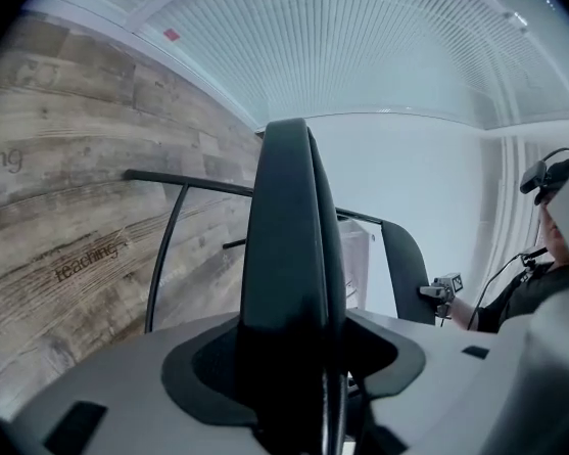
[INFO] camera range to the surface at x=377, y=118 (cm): 102.7
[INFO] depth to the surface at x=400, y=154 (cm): 114.0
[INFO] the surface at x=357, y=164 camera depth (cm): 128.1
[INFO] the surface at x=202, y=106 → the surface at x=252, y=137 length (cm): 65.1
